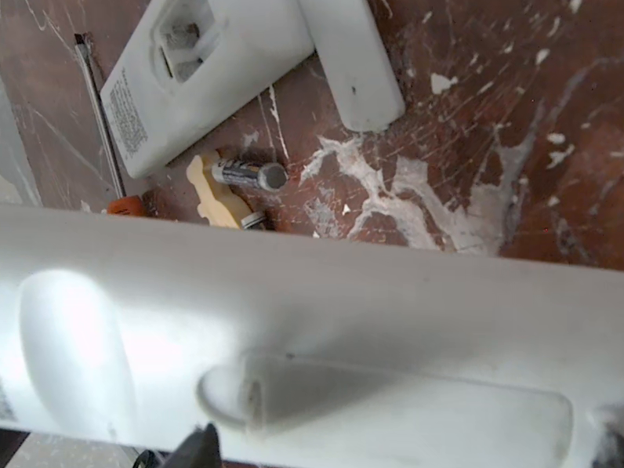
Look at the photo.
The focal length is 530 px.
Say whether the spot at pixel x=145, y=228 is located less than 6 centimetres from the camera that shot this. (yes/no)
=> No.
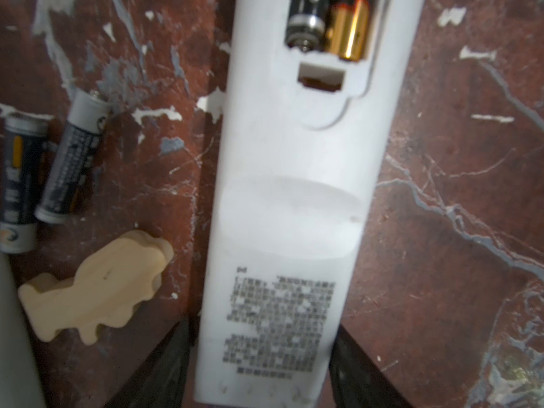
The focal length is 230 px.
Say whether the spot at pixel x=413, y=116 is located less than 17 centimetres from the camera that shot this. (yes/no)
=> Yes.
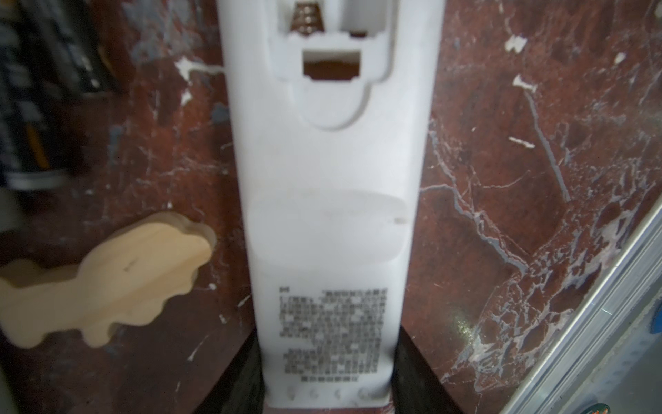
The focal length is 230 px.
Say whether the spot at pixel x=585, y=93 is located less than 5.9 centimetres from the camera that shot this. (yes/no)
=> No.
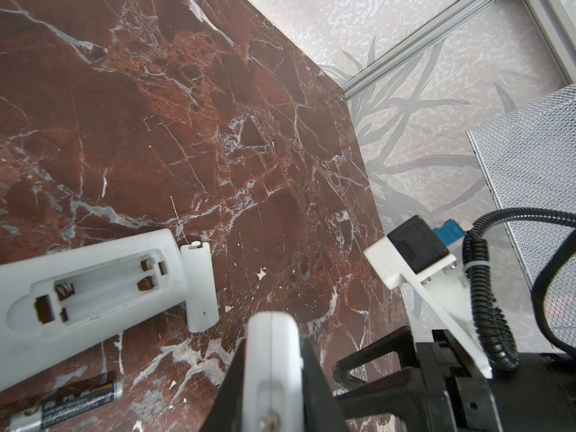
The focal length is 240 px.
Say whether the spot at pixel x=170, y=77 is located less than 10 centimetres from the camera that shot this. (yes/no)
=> No.
